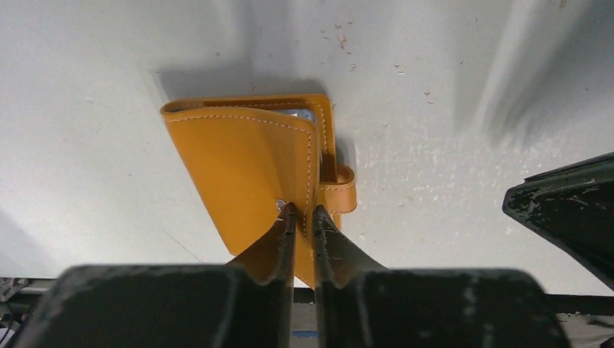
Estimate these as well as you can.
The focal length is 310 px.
Going straight from the surface at column 108, row 164 to the light blue card located at column 303, row 113 covers 12.4 cm.
The straight-line distance between the surface at column 187, row 44 and the surface at column 234, row 113 is 3.5 cm.
Relative to the camera, the light blue card located at column 303, row 113 sits at a depth of 13.3 cm.
When the surface at column 108, row 164 and the surface at column 581, row 316 are compared by distance to the camera, the closer is the surface at column 108, row 164.
Looking through the camera, the surface at column 187, row 44 is about 12.7 cm away.
The distance separating the surface at column 286, row 128 and the surface at column 475, row 177 is roughly 10.1 cm.
Measured in 3D, the distance from the surface at column 581, row 316 to the surface at column 234, row 286 is 30.3 cm.
